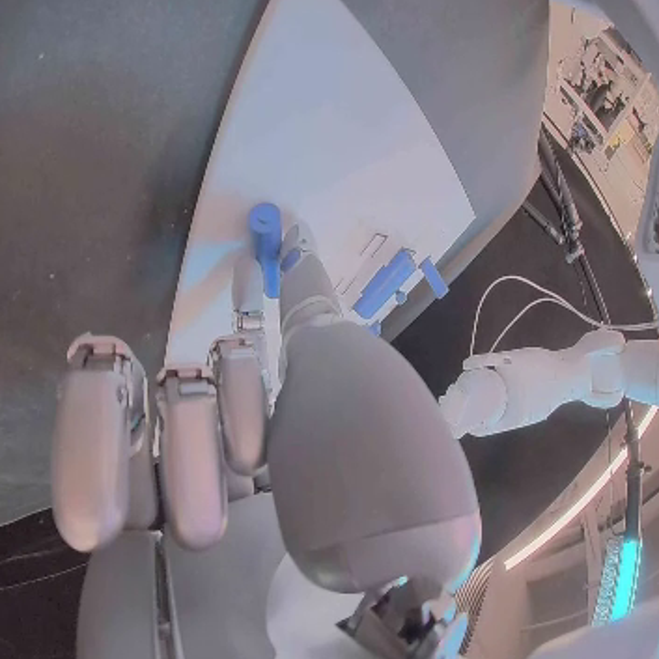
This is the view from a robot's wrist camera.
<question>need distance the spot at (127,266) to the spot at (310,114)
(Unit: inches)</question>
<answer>3.5 inches</answer>
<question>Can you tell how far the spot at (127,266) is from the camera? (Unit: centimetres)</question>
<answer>8.1 centimetres</answer>
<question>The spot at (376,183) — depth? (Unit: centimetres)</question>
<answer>14.2 centimetres</answer>
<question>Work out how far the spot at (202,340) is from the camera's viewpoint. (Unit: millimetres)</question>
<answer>151 millimetres</answer>
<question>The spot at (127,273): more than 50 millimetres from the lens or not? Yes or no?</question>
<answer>yes</answer>
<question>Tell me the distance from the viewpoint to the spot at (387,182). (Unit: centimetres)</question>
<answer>14.7 centimetres</answer>
